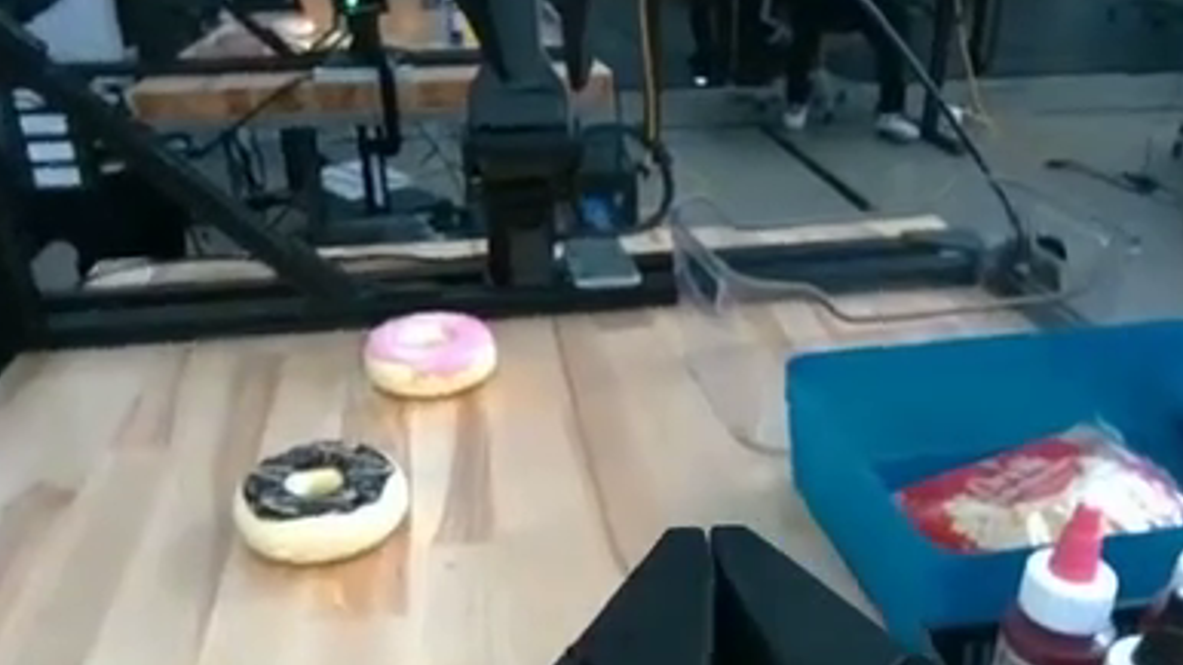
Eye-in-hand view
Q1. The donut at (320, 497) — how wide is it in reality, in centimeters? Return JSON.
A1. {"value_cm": 8.2}

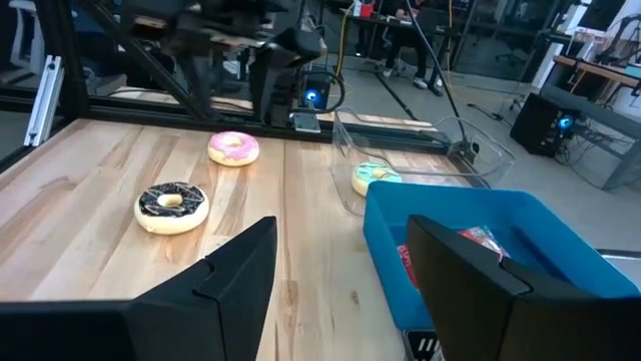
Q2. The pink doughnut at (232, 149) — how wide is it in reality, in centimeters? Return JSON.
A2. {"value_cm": 8.0}

